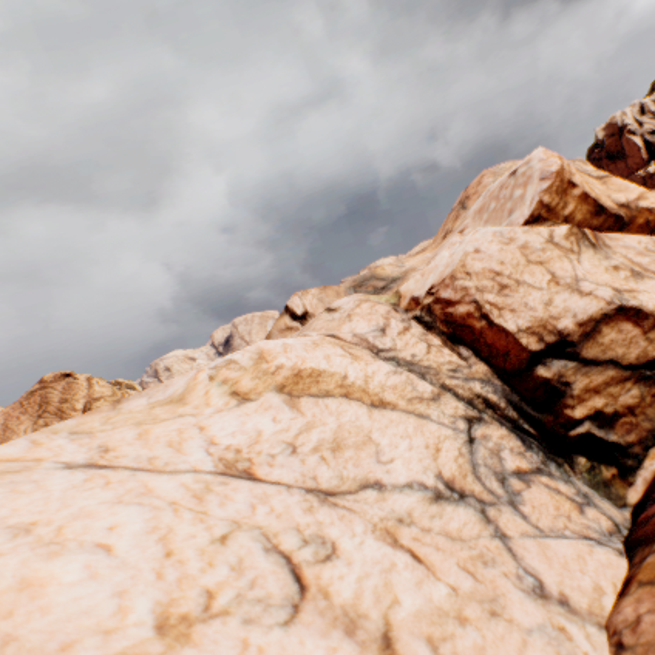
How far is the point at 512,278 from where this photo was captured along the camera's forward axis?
14.2 meters

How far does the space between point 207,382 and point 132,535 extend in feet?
17.1

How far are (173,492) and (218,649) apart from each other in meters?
2.98

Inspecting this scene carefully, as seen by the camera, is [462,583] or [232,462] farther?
[232,462]

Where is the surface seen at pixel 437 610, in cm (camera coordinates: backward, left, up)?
(-706, -167, -425)

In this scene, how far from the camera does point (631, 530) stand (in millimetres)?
10071

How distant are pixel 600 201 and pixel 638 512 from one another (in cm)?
1118

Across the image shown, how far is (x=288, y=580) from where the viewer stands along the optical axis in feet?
22.6

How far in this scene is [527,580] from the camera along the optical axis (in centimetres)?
816

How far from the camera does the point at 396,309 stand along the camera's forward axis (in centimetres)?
1663

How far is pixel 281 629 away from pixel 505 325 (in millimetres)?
10341

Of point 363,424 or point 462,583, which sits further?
point 363,424

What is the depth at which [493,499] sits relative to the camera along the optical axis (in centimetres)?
1058

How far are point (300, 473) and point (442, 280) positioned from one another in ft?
28.1

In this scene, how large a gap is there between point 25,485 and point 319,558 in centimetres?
448

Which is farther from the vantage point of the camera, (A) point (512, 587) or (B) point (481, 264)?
(B) point (481, 264)

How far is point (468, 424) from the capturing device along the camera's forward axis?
42.1ft

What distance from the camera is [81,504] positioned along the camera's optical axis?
24.2 feet

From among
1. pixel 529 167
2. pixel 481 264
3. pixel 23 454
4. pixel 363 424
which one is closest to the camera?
pixel 23 454

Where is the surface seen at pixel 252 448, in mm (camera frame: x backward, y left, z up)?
(-10139, 1467, -2479)

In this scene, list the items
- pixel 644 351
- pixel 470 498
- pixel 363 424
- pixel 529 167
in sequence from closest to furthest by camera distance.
pixel 470 498, pixel 363 424, pixel 644 351, pixel 529 167

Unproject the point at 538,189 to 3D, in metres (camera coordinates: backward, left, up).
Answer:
(-17.38, -7.67, 4.98)

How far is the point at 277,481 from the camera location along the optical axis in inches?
365
